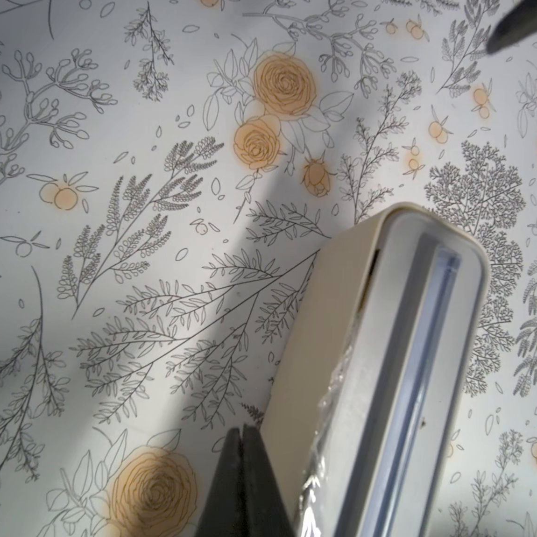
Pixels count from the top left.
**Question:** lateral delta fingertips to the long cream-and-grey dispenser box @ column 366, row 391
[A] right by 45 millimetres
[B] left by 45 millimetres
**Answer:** [A]

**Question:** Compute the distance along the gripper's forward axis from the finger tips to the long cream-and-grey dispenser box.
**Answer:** 18 millimetres.

